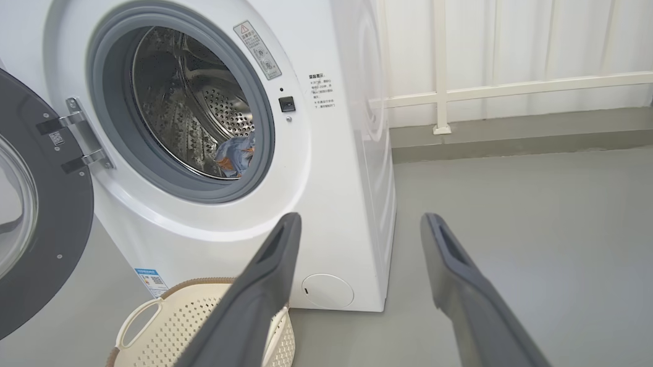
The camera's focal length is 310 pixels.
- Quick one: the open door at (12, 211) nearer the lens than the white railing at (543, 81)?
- yep
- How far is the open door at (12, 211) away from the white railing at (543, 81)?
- 55.3 inches
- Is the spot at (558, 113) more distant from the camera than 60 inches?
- nope
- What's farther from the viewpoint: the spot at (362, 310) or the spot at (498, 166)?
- the spot at (498, 166)
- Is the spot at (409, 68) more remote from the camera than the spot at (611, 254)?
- yep
